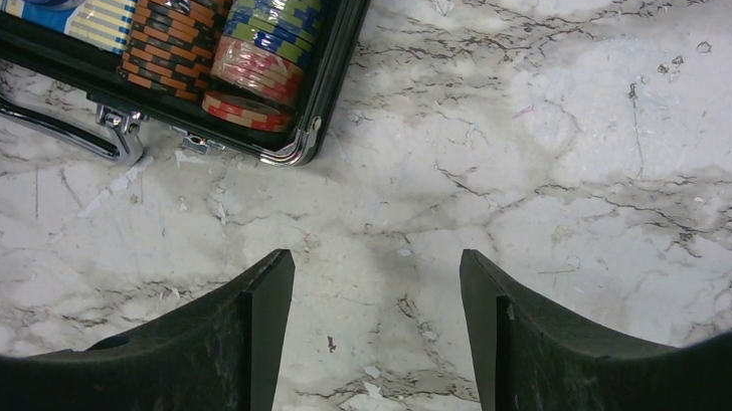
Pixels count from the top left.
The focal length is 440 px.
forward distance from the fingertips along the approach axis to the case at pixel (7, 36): 109 mm.
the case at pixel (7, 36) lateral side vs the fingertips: Left.
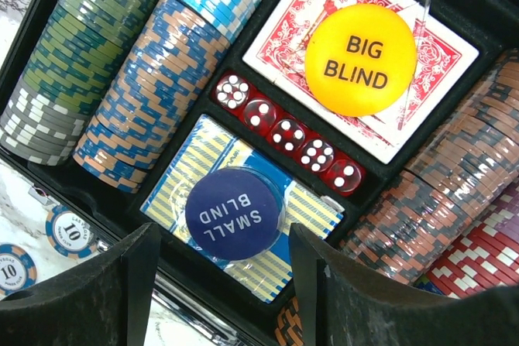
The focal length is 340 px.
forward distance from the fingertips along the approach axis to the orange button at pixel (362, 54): 60 mm.
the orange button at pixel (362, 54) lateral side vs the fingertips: Right.
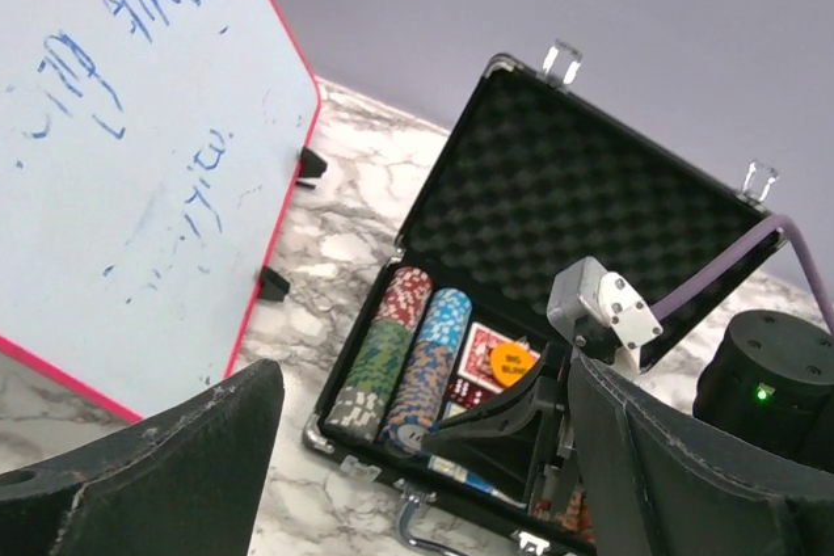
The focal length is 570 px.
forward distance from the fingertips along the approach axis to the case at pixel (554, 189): 320 mm.
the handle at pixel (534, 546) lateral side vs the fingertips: Right.
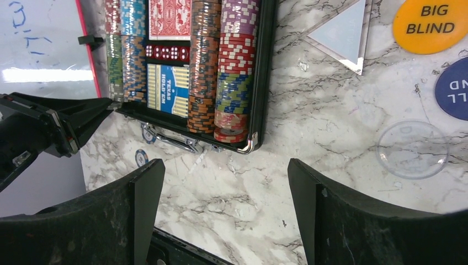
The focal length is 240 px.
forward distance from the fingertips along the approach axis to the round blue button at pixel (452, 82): 61 mm.
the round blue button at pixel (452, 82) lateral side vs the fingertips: Right.
